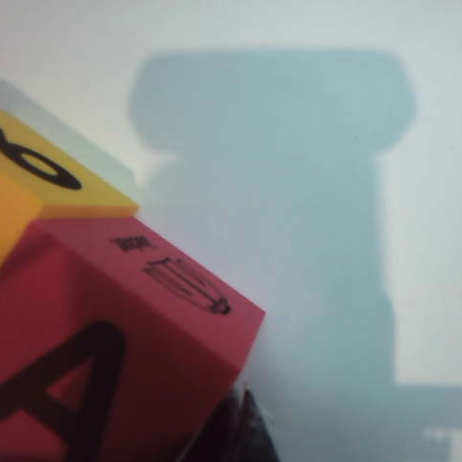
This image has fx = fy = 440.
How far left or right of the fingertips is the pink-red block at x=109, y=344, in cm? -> Estimate: 2.3 cm to the left.
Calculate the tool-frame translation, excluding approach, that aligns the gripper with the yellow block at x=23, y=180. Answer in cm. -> Shift 4.3 cm to the left and 4.4 cm up.
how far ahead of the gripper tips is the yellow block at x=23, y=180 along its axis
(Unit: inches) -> Around 0.7 in to go.
